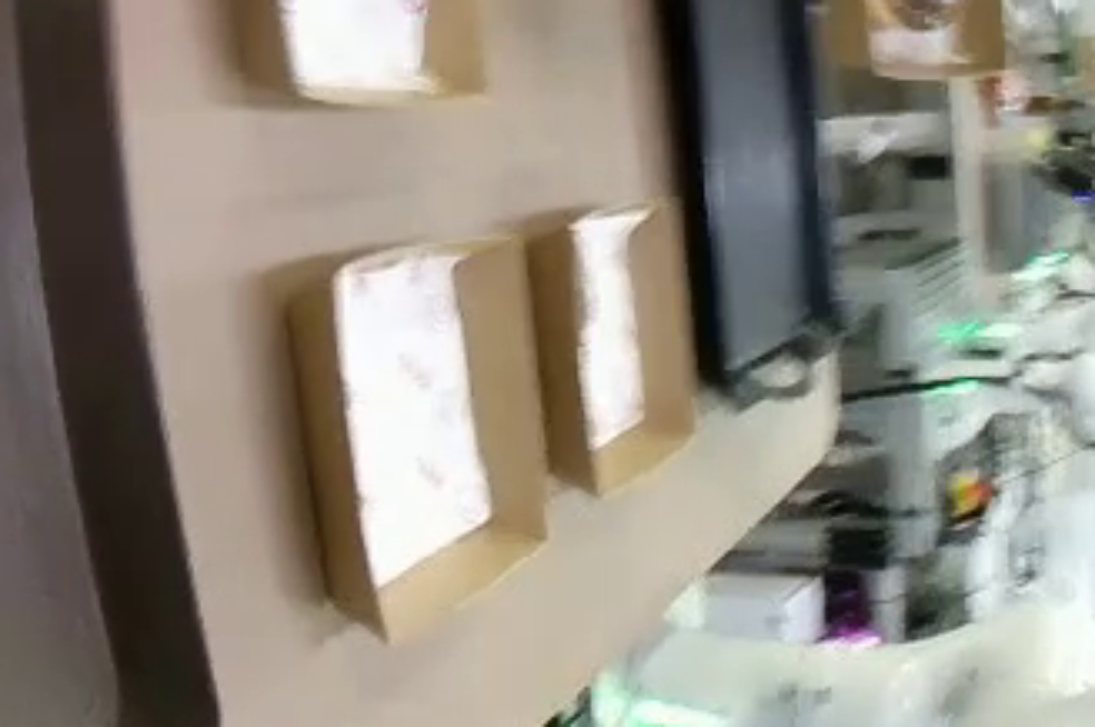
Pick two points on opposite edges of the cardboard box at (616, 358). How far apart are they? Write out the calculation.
Real size ≈ 14.6 cm
Edge pixels: (602, 212), (628, 481)
Size in the image = √((628 - 602)² + (481 - 212)²) = 270 px
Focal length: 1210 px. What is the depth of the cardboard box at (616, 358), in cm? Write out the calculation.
Depth = focal length · real size / size in the image = 1210 · 14.6 / 270 = 65.4 cm
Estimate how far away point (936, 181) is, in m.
2.738
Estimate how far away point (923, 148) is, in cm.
280.2
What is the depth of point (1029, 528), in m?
2.819
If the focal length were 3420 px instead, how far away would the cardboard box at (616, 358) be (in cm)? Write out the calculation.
Depth = focal length · real size / size in the image = 3420 · 14.6 / 270 = 184.9 cm
